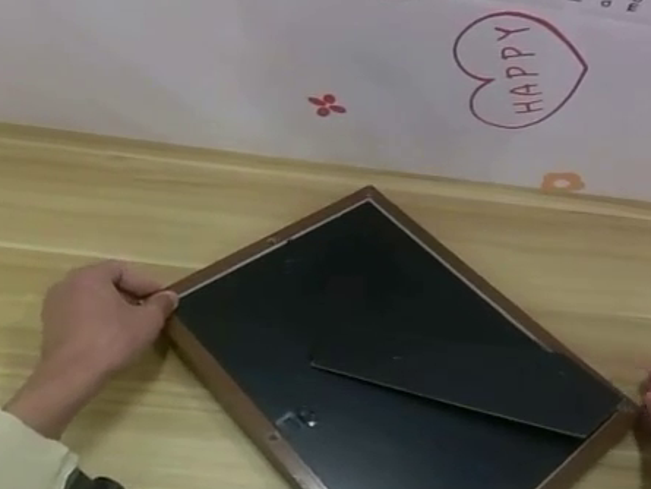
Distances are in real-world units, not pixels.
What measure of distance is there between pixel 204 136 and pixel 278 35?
16.0 cm

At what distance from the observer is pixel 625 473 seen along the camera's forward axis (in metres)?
0.51

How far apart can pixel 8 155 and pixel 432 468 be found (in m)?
0.50

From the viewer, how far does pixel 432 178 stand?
68.8 cm

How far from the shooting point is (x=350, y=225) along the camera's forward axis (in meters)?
0.62

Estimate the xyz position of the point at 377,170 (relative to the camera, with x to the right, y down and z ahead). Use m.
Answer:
(0.053, -0.083, 0.693)

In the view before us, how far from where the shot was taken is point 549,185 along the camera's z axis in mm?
693

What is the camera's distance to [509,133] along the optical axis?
0.63 m

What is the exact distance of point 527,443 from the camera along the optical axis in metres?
0.50

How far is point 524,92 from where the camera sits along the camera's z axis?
0.58 m

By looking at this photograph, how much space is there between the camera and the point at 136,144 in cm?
71.4

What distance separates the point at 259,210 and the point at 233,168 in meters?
0.08

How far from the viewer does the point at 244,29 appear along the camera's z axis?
0.57 m

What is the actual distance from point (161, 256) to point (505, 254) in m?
0.29

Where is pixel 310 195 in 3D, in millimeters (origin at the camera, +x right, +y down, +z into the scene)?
(-13, -51, 657)

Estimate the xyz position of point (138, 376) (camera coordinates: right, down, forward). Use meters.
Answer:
(-0.138, 0.110, 0.542)
